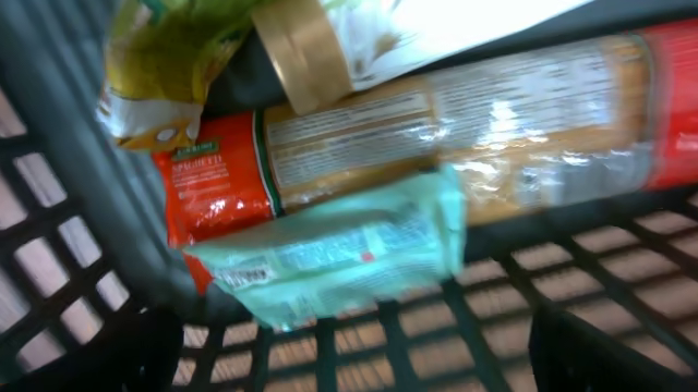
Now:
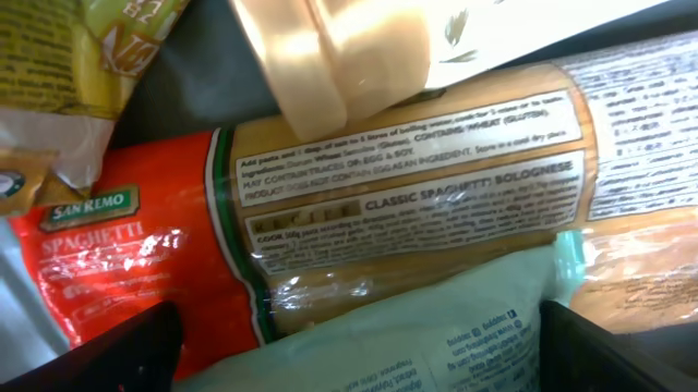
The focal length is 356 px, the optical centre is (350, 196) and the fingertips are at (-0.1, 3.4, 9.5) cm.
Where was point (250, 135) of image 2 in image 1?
[272, 113]
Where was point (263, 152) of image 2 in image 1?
[279, 121]
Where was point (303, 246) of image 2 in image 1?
[299, 166]
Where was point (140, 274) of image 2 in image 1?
[218, 183]
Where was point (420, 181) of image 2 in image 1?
[353, 131]
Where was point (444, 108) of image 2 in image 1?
[365, 99]
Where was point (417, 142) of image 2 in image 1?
[351, 114]
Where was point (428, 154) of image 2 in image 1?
[356, 119]
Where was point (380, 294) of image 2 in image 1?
[337, 194]
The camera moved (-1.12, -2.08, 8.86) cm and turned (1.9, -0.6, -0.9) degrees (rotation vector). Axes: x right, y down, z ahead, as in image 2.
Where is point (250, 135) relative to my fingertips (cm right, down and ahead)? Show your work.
Same point in image 1: (272, 113)
Lens distortion: small
Without the rotation = (272, 113) rotated by (-1.9, 0.6, 0.9) degrees = (278, 124)
Disparity in x = 278 - 250 = 28 px
Pixels from centre = 278 - 350 = -72 px
Depth = (focal length × move right - pixels from centre × move ahead) / disparity = (356 × (-1.12) - (-72) × 8.86) / 28 = (-398.72 - (-637.92)) / 28 = 239.2 / 28 = 8.5 cm
Right of the camera = (x - centre x) × depth / focal length = (250 - 350) × 8.5 / 356 = -2.4 cm
Down from the camera = (y - centre y) × depth / focal length = (135 - 196) × 8.5 / 356 = -1.5 cm
Offset = (right, down, depth) - fingertips = (-2.4, -1.5, 8.5) - (-0.1, 3.4, 9.5) = (-2.3, -4.9, -1.0) cm
Between the fingers? no
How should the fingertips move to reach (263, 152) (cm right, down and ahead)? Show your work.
Same point in image 1: (279, 121)
Lens distortion: small, but the shift is too small to rely on once the turn is undone
Estimated depth ≈ 8.1 cm
Right of the camera = (x - centre x) × depth / focal length = (263 - 350) × 8.1 / 356 = -2.0 cm
Down from the camera = (y - centre y) × depth / focal length = (152 - 196) × 8.1 / 356 = -1.0 cm
Offset = (right, down, depth) - fingertips = (-2.0, -1.0, 8.1) - (-0.1, 3.4, 9.5) = (-1.9, -4.4, -1.4) cm
Between the fingers? no
